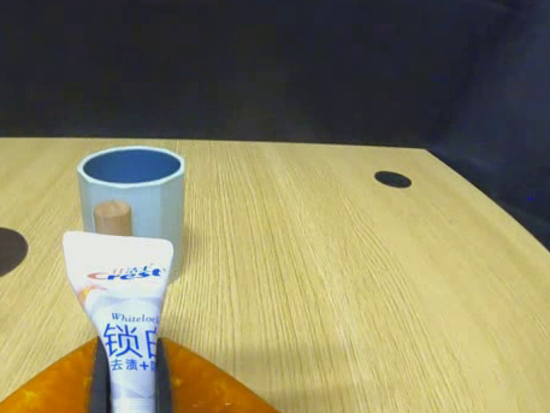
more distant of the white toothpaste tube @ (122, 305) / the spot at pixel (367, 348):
The spot at pixel (367, 348)
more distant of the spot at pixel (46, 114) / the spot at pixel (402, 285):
The spot at pixel (46, 114)
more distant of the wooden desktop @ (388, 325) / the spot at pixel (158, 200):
The wooden desktop @ (388, 325)
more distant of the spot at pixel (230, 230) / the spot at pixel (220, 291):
The spot at pixel (230, 230)
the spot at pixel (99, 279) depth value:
139 millimeters
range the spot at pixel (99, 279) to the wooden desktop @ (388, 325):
240 millimeters
